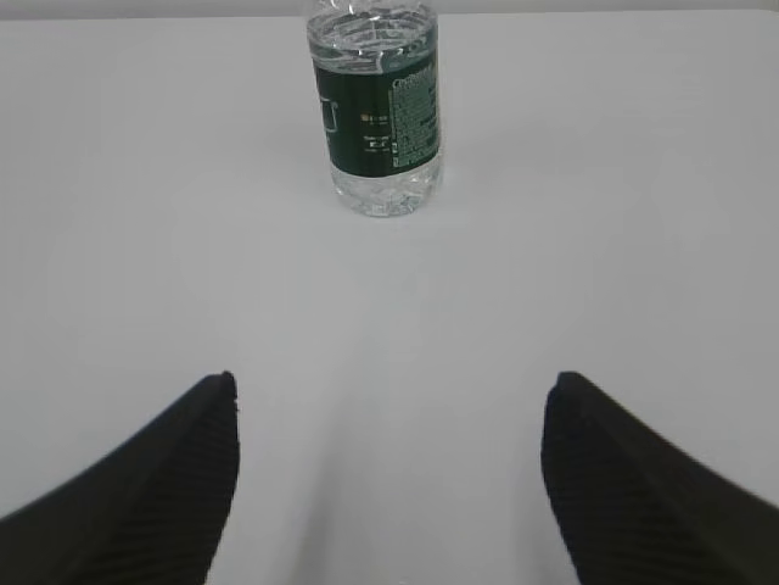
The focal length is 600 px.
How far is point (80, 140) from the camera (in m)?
0.40
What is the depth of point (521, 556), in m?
0.18
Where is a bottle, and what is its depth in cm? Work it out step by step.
Location: (375, 116)
Edges: (321, 110), (438, 106)
Size in the image = sqrt((438 - 321)^2 + (110 - 106)^2) = 117 px
Real size ≈ 5.6 cm
Depth = focal length * real size / size in the image = 600 * 5.6 / 117 = 28.7 cm
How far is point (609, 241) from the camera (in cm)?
29.1
